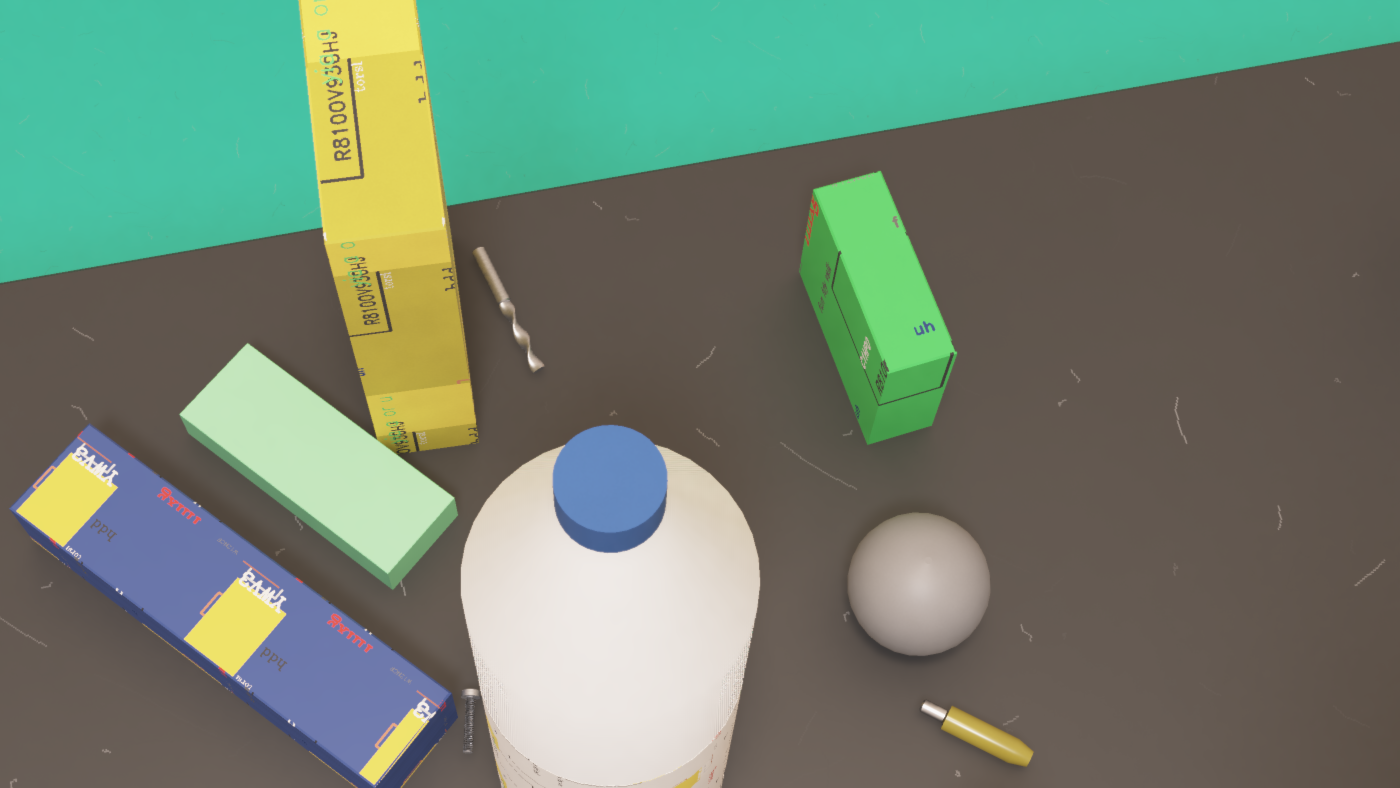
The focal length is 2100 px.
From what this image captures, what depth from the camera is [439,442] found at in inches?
34.42

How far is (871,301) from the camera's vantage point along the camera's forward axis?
0.833 meters

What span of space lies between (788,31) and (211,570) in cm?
105.9

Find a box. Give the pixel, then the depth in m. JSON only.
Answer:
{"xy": [388, 219], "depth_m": 0.709}

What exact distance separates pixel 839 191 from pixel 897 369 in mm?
82

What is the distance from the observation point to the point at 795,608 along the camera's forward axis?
85.8 centimetres

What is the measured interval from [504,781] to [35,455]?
262 mm

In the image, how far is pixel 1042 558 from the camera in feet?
2.857

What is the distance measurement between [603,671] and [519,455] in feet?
0.996

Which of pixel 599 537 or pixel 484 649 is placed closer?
pixel 599 537

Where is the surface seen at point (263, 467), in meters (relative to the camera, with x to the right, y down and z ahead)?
(-0.177, 0.030, 0.852)

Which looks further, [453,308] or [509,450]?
[509,450]

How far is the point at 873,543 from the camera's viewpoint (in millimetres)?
822

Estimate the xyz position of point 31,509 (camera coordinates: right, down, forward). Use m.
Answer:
(-0.263, 0.045, 0.824)

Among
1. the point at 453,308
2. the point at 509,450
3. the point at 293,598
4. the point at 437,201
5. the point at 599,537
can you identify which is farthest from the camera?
the point at 509,450

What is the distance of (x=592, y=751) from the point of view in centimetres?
63.0

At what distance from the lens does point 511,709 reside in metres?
0.627

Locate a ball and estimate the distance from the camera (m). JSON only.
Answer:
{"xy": [918, 584], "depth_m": 0.806}

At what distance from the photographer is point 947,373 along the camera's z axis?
2.763 ft
